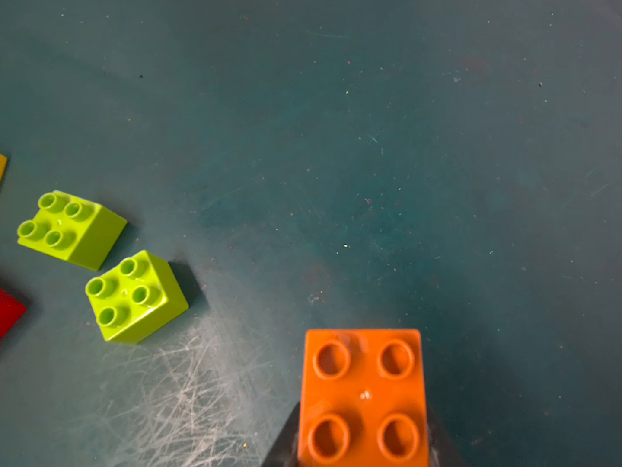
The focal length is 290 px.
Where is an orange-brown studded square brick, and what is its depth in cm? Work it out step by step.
Pixel: (363, 426)
Edges: (301, 402), (425, 402)
Apparent size = 425 − 301 = 124 px
Actual size ≈ 3.0 cm
Depth = focal length × actual size ÷ apparent size = 290 × 3.0 ÷ 124 = 7.0 cm
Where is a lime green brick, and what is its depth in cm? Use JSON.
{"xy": [72, 230], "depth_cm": 16.2}
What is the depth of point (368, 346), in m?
0.073
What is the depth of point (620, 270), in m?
0.171
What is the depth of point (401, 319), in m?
0.163
